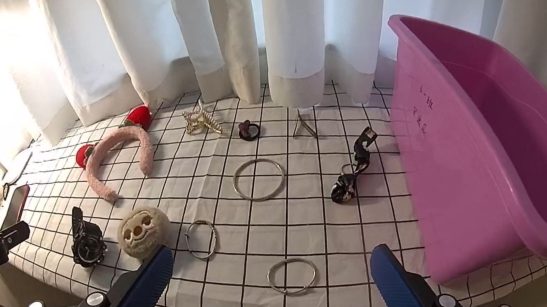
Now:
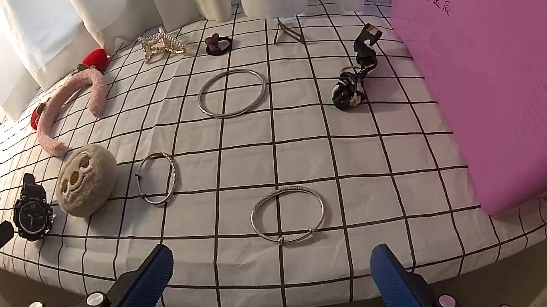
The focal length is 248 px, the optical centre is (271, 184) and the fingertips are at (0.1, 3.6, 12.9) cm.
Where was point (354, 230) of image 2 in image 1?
[333, 289]
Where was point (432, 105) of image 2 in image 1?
[407, 198]
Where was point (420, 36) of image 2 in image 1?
[411, 129]
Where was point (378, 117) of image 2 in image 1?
[362, 209]
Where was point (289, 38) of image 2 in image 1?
[305, 131]
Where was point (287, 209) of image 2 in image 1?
[291, 272]
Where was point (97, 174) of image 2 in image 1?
[157, 231]
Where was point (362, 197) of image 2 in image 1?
[342, 268]
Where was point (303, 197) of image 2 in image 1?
[302, 265]
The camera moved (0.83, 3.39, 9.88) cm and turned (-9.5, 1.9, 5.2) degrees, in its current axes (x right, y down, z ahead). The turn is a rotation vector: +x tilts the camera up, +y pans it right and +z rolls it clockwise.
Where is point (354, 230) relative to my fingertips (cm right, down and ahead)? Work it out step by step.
Match in image 1: (333, 289)
Lens distortion: too large to triangulate
Depth ≈ 16.7 cm
Right of the camera ≈ 5.9 cm
Down from the camera ≈ 3.3 cm
From the fingertips = (right, down, depth) − fingertips = (5.9, 3.3, 16.7) − (0.1, 3.6, 12.9) = (5.8, -0.3, 3.8) cm
Would the fingertips close on that exact spot? no
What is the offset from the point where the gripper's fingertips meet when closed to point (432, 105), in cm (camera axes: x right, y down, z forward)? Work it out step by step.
Match in image 1: (407, 198)
Lens distortion: too large to triangulate
Depth ≈ 20.7 cm
Right of the camera ≈ 16.7 cm
Down from the camera ≈ -8.2 cm
From the fingertips = (right, down, depth) − fingertips = (16.7, -8.2, 20.7) − (0.1, 3.6, 12.9) = (16.6, -11.8, 7.8) cm
Would the fingertips close on that exact spot? no
